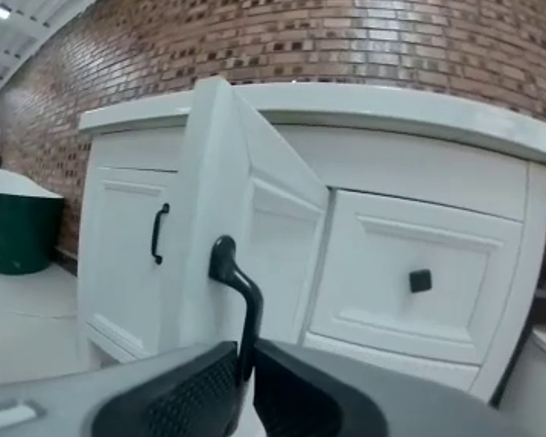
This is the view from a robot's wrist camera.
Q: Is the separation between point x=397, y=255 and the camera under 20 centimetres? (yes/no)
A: No.
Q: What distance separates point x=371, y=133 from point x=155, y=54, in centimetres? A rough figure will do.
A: 133 centimetres.
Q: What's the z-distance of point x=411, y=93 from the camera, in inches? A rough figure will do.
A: 11 inches.
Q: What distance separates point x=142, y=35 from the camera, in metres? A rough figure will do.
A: 1.08 metres.
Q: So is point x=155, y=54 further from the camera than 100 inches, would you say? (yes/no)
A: No.
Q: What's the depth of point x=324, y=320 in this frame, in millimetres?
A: 340 millimetres.
